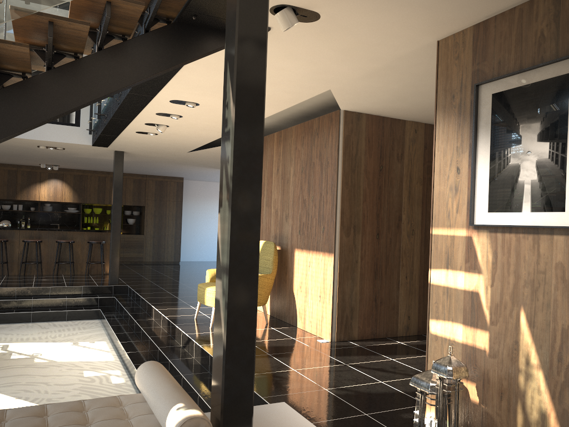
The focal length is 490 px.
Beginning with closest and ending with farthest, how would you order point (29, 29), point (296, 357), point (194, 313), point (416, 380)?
point (29, 29) < point (416, 380) < point (296, 357) < point (194, 313)

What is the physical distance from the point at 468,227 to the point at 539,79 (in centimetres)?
97

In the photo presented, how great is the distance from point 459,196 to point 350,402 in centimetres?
175

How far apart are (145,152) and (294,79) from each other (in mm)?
6152

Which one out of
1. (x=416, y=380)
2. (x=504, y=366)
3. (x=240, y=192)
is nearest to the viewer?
(x=240, y=192)

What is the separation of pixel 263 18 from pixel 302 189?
3965 mm

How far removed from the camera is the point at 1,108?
9.45 ft

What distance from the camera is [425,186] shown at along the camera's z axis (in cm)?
628

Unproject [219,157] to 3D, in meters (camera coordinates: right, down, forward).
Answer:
(-1.36, -1.32, 10.28)

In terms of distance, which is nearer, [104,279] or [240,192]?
[240,192]

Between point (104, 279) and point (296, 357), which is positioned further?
point (104, 279)

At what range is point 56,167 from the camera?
1318 centimetres

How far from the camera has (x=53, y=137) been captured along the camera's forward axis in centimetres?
901

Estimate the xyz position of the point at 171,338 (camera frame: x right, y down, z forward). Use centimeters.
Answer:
(-146, 152, 634)

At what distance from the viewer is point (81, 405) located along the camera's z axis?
2704 millimetres

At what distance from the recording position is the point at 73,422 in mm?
2465

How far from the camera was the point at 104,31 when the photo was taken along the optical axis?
114 inches

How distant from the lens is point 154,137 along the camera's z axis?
26.6 ft

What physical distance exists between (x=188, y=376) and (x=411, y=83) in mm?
3515

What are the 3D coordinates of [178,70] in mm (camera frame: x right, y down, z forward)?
(-955, -1340, 4423)

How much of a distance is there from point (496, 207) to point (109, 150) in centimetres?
851

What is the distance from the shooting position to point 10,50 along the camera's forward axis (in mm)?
2565
